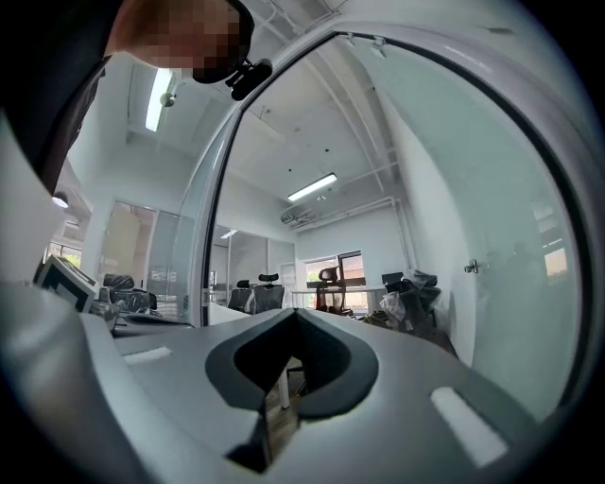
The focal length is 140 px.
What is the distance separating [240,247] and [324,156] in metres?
3.040

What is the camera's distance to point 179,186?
2.218 metres

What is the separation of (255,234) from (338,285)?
309.0 centimetres

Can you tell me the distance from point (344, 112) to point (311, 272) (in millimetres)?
4588

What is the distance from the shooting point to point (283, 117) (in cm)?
200.8

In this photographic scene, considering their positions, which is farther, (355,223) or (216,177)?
(355,223)

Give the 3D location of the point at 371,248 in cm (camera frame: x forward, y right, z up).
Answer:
(376.3, 197.4, -19.5)

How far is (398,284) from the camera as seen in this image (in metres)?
1.718

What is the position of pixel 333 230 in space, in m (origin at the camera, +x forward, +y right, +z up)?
(4.628, 1.072, 0.365)

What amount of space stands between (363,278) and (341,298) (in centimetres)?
282.7

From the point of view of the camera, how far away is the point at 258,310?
2.109 m

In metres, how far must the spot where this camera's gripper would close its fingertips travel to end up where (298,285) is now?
4.942

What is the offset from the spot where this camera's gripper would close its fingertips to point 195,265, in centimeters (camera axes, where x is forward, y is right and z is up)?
(37.6, -40.9, -4.1)

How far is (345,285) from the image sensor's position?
4.460 ft

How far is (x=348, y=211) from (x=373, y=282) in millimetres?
2119

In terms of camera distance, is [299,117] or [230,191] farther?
[230,191]

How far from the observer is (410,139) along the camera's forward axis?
1.221 metres

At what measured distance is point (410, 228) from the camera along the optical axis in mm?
3123

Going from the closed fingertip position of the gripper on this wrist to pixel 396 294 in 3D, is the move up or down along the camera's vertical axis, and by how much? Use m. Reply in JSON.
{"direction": "down", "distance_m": 0.662}

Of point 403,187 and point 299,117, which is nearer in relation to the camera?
point 299,117

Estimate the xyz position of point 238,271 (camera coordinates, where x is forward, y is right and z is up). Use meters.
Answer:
(3.372, -1.559, -0.769)

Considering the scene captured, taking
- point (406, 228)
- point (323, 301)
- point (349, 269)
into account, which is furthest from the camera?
point (349, 269)

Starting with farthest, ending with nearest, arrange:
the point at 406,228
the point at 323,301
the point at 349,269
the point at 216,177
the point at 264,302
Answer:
the point at 349,269 > the point at 406,228 > the point at 264,302 > the point at 323,301 > the point at 216,177

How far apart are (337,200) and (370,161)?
6.034 feet

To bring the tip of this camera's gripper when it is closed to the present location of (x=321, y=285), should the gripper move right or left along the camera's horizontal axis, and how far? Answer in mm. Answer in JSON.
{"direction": "right", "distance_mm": 265}

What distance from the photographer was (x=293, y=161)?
3.124 m

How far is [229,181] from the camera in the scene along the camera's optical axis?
3424 mm
